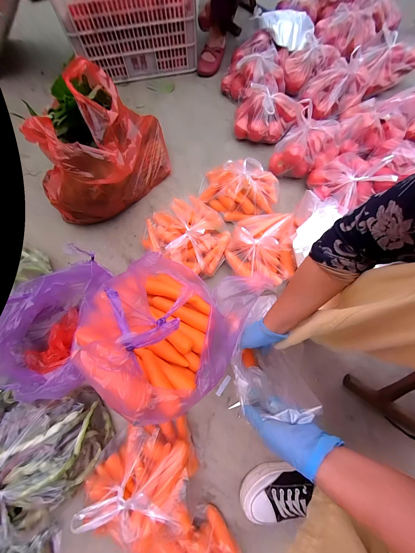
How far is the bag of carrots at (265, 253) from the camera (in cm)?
60.5
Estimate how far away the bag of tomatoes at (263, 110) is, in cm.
80.2
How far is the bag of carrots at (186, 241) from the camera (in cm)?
66.7
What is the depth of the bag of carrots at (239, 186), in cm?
69.7
